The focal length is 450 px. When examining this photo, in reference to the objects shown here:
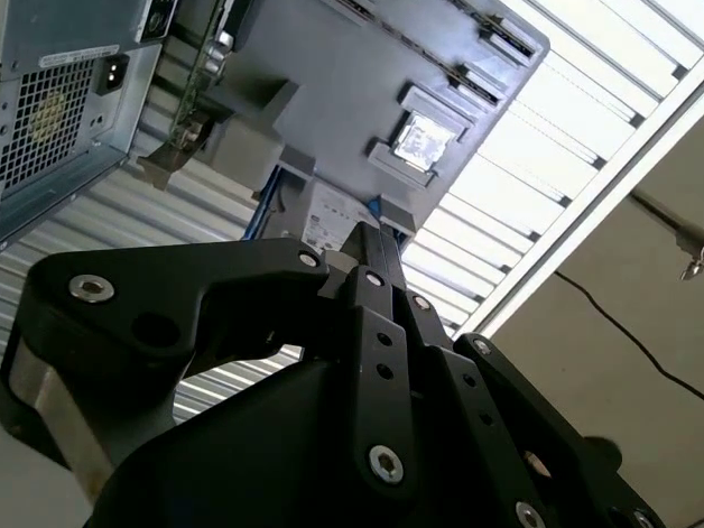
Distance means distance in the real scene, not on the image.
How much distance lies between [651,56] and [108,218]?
0.454 meters

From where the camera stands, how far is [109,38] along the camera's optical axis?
0.233 meters

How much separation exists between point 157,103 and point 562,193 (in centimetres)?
33.7

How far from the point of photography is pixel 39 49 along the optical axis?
0.601ft

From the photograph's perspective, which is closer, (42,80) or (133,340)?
(133,340)

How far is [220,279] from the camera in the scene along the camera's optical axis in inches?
3.45

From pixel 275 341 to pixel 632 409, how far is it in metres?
1.997

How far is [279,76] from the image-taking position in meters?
0.321

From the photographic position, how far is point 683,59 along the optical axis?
12.62 inches

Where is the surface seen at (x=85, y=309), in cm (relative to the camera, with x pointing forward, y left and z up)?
(6.6, 4.0, -0.7)

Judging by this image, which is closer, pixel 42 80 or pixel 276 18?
pixel 42 80

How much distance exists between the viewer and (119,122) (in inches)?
13.16

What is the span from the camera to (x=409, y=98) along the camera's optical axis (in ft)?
1.049

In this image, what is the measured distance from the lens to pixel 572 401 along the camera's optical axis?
1.659 metres

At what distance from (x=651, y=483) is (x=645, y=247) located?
1314 millimetres

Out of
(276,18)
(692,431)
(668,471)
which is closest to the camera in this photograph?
(276,18)

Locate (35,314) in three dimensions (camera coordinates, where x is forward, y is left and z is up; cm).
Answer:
(6.5, 4.7, -0.7)

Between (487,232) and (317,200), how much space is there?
0.163 m

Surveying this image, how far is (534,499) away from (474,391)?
0.024 metres

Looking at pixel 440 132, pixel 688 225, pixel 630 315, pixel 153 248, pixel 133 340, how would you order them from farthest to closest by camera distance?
pixel 630 315, pixel 688 225, pixel 440 132, pixel 153 248, pixel 133 340

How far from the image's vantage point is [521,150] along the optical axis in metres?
0.356

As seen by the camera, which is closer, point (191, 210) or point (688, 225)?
point (191, 210)

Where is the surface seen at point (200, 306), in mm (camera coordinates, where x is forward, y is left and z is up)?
(79, 27, -8)
